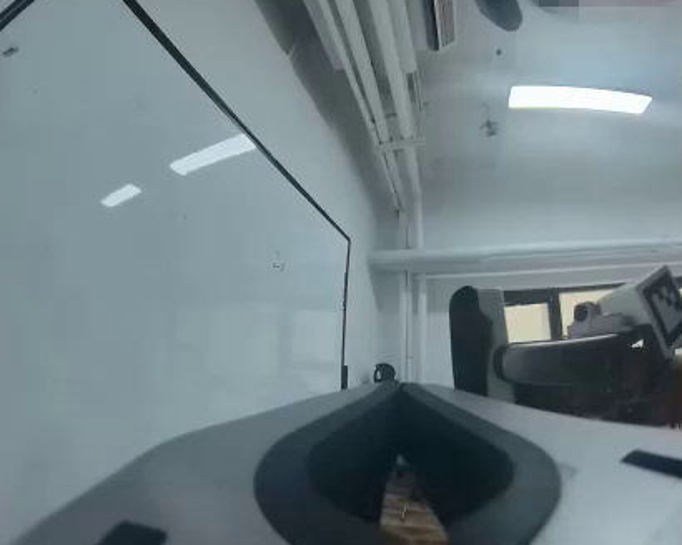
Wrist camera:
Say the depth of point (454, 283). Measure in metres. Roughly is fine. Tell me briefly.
2.6 m from the camera.
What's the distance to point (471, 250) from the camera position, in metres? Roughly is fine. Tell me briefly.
The depth is 2.2 m.
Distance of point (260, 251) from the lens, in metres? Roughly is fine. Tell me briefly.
Somewhere near 0.6 m.
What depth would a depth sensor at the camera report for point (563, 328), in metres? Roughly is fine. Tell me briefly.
Approximately 2.2 m.
